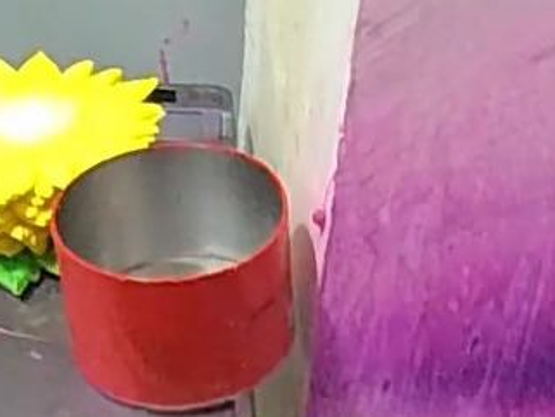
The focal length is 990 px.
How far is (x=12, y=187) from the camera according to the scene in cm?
59.6

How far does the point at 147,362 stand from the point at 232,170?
0.132 metres

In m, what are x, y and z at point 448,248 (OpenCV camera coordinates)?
(0.097, 0.023, 0.563)

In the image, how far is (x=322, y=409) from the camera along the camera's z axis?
0.622 meters

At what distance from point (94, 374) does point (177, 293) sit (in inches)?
3.63

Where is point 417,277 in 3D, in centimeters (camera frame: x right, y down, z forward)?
(8.1, 4.0, 57.4)

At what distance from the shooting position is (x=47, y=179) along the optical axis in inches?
23.55

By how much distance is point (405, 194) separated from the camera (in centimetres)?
53.8

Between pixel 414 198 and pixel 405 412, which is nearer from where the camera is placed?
pixel 414 198

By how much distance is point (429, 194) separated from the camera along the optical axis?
54.0 centimetres

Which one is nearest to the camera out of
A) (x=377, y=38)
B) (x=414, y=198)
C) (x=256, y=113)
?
(x=377, y=38)

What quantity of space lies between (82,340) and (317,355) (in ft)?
0.480

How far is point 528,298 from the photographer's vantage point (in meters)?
0.592

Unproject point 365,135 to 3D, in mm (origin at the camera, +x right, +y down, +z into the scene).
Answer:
(46, -38, 520)

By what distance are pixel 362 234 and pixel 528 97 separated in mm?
116

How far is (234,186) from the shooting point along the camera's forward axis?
60.1 centimetres

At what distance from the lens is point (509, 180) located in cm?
53.8

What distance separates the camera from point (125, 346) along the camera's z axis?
20.46 inches

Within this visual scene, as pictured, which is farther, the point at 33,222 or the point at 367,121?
the point at 33,222

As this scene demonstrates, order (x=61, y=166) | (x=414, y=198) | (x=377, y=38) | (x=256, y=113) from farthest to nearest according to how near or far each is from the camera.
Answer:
(x=256, y=113)
(x=61, y=166)
(x=414, y=198)
(x=377, y=38)

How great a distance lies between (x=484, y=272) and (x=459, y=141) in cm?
9.6

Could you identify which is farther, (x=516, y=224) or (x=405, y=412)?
(x=405, y=412)

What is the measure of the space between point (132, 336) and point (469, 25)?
9.03 inches
